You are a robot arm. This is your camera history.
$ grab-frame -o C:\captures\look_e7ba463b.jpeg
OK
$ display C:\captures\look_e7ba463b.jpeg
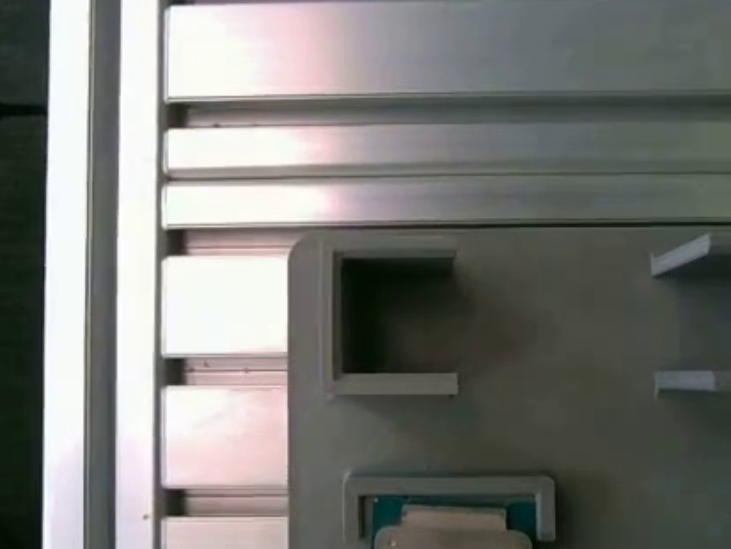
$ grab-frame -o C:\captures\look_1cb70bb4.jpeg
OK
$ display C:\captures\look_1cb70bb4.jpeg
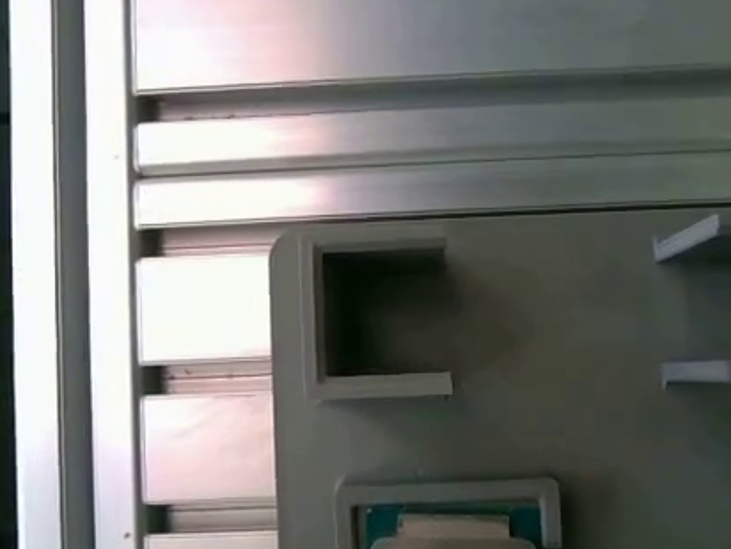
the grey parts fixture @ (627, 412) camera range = 7.4 in
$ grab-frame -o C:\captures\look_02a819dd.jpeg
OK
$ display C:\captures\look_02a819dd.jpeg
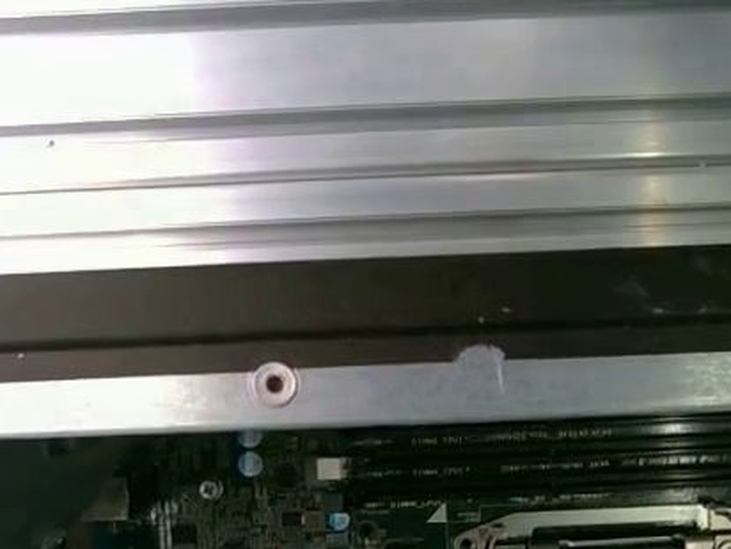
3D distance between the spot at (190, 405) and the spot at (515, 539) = 6.6 in
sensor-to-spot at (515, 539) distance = 8.5 in
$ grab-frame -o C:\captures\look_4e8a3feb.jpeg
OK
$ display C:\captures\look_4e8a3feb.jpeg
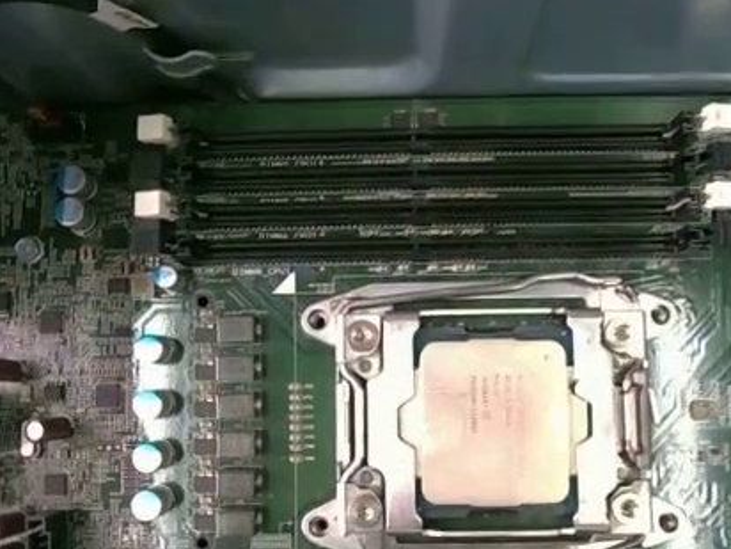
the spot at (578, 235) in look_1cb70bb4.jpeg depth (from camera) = 7.7 in
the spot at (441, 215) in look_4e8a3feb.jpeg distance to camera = 7.7 in
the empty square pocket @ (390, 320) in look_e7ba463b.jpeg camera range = 8.2 in
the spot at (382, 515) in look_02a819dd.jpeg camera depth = 8.7 in
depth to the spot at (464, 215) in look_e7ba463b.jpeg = 8.5 in
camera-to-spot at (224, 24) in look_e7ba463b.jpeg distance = 9.0 in
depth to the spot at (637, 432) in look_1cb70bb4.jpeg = 7.4 in
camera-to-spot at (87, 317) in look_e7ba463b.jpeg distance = 8.7 in
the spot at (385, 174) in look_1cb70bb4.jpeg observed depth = 8.2 in
